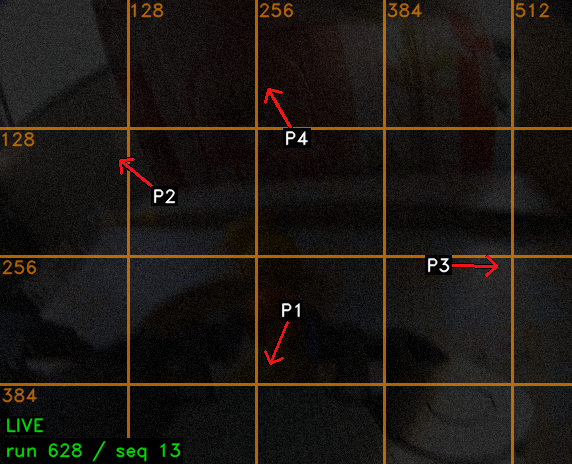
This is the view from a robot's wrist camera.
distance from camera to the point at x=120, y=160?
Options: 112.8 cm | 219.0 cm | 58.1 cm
112.8 cm
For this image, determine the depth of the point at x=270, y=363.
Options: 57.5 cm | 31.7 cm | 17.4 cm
17.4 cm
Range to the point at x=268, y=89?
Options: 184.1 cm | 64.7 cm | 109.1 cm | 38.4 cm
64.7 cm
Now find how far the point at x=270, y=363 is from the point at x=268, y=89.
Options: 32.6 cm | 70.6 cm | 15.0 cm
70.6 cm
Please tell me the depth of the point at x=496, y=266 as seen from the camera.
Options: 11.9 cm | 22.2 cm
22.2 cm
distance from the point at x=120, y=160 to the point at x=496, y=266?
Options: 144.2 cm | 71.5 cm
144.2 cm
